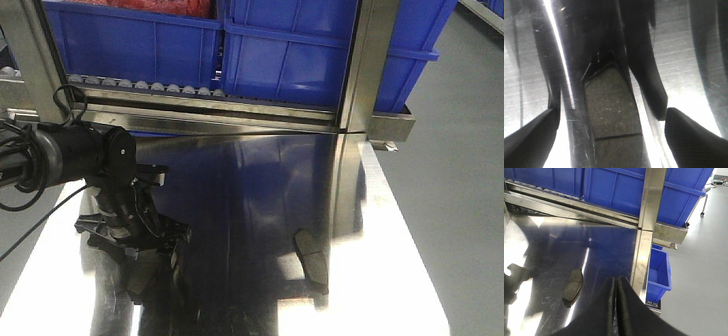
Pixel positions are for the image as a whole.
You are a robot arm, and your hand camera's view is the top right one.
Can you measure the spot at (714, 85) to the cross groove located at (618, 136)?
Approximately 0.087 m
Can you measure the spot at (574, 144) to the spot at (680, 52)?
Approximately 0.111 m
Can you measure the spot at (649, 82) to the spot at (555, 63)?
Approximately 0.069 m
Can you measure the spot at (581, 79) to the spot at (594, 66)?
Approximately 0.014 m
Determine whether the cross groove located at (618, 136) is positioned at a distance of less than 0.27 m from the camera.
Yes
From the camera, how far is the spot at (555, 63)?
Approximately 0.122 m
From this vantage point, how far off is the spot at (581, 79)?
Approximately 0.124 m
Which one is farther, camera-wise: the spot at (594, 66) or the spot at (574, 144)?
The spot at (574, 144)
